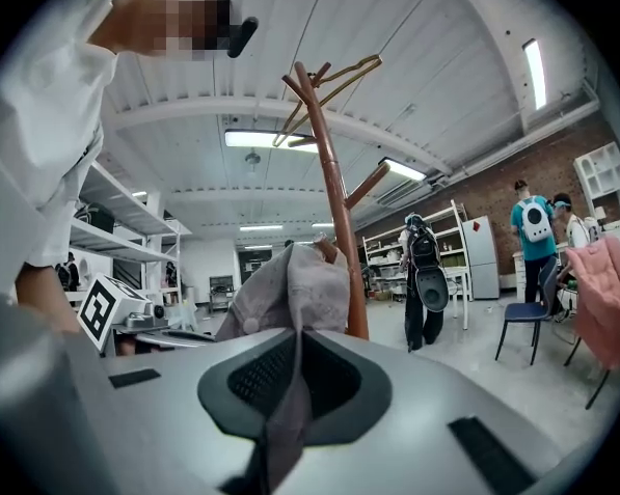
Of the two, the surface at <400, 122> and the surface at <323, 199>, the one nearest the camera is the surface at <400, 122>.
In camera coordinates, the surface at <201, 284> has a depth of 4.42 m.
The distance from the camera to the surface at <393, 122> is 1.78 m.
